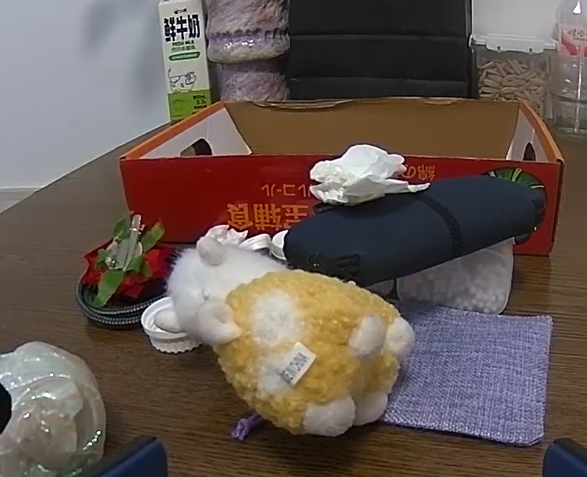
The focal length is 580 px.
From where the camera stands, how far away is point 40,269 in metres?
0.456

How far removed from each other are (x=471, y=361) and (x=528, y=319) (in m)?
0.052

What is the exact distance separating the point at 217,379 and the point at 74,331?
120 millimetres

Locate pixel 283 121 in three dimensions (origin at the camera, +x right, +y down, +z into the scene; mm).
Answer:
(-13, -130, 639)

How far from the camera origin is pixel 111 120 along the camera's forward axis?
1.123m

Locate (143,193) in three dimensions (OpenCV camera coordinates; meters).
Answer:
(-0.119, -0.037, 0.450)

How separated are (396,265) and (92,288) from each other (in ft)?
0.712

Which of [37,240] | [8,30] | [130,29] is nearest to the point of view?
[37,240]

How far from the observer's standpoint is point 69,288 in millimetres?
416

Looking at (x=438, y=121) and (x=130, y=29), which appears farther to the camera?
(x=130, y=29)

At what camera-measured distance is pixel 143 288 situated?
376 mm

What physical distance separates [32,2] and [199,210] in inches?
36.97

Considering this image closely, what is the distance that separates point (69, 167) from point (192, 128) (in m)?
0.756

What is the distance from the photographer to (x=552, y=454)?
116 millimetres

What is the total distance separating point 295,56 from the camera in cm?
83.1

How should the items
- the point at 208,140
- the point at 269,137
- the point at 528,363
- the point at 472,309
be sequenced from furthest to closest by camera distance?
the point at 269,137
the point at 208,140
the point at 472,309
the point at 528,363

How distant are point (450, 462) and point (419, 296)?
0.397 ft

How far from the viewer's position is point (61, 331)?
36.0 centimetres

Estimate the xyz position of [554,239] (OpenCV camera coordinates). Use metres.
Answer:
(0.202, -0.002, 0.419)

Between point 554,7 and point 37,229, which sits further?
point 554,7

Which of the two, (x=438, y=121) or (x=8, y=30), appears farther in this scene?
(x=8, y=30)

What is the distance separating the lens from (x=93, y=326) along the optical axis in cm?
36.1

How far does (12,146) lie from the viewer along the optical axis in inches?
49.13
